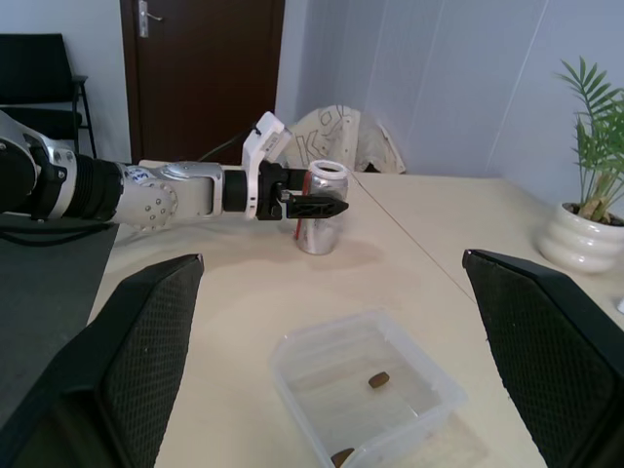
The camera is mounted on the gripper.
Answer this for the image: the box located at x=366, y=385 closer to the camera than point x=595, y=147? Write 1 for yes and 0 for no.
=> 1
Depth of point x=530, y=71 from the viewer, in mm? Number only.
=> 821
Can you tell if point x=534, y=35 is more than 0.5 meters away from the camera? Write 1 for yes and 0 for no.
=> 1
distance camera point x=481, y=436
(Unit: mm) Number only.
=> 284
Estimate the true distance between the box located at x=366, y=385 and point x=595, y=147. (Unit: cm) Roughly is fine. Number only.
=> 47
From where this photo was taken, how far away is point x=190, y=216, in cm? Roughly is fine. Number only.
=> 40
